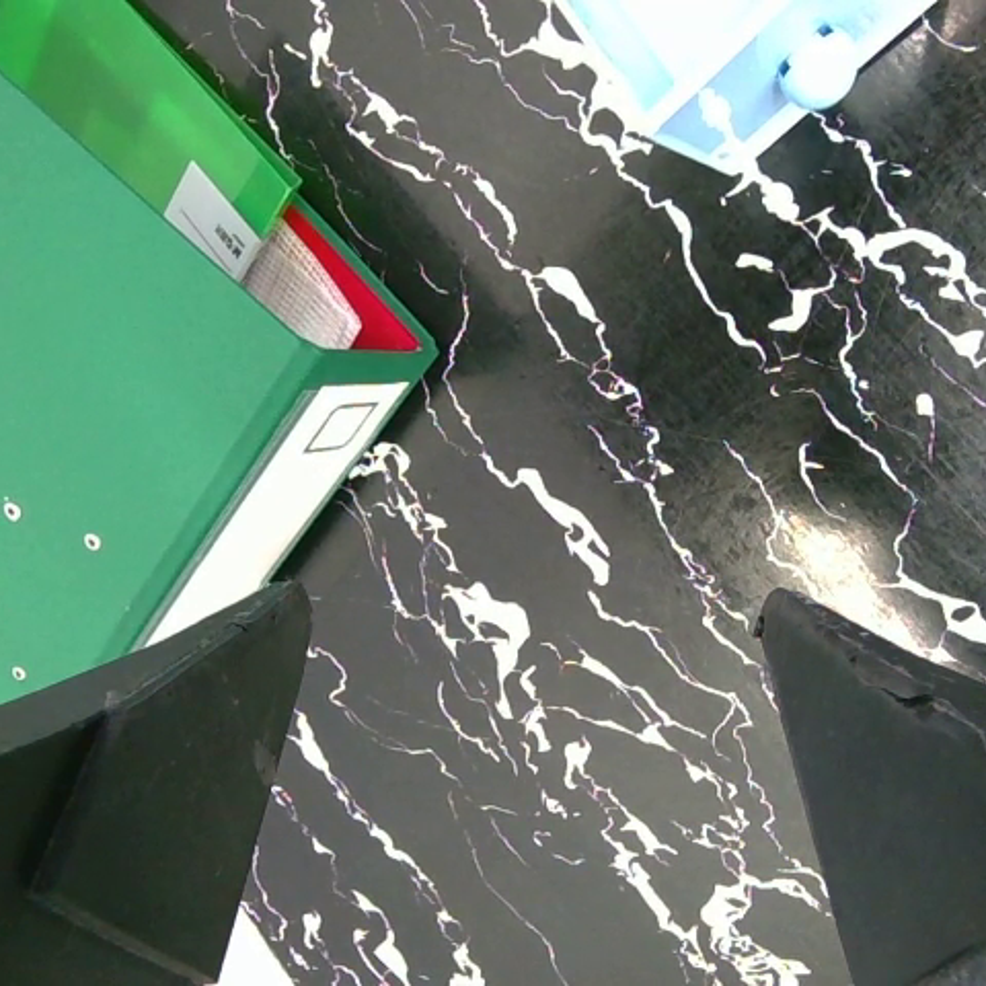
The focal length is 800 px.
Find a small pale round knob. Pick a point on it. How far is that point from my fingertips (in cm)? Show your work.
Where the fingertips would meet: at (534, 604), depth ≈ 14.9 cm
Small pale round knob: at (818, 72), depth ≈ 19.6 cm
Ahead = object depth − fingertip depth = 19.6 − 14.9 = 4.7 cm
Right of the fingertips ≈ 6.9 cm
Down from the fingertips ≈ -12.5 cm
Distance = √(ahead² + right² + down²) = √(4.7² + 6.9² + (-12.5)²) = 15.0 cm
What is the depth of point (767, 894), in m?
0.292
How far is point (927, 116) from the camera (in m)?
0.226
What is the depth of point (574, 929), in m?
0.331
